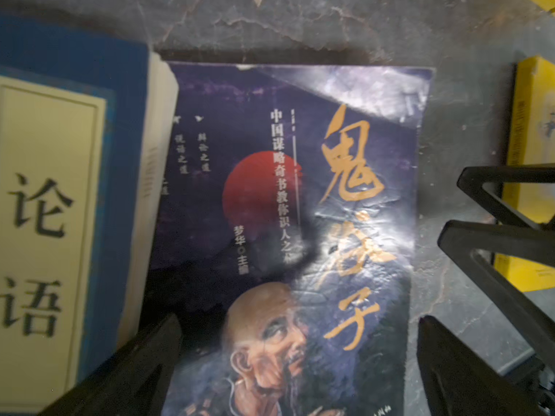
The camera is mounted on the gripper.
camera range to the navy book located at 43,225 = 67 mm
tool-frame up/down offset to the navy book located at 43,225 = 50 mm up
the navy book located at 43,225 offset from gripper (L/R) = 69 mm left
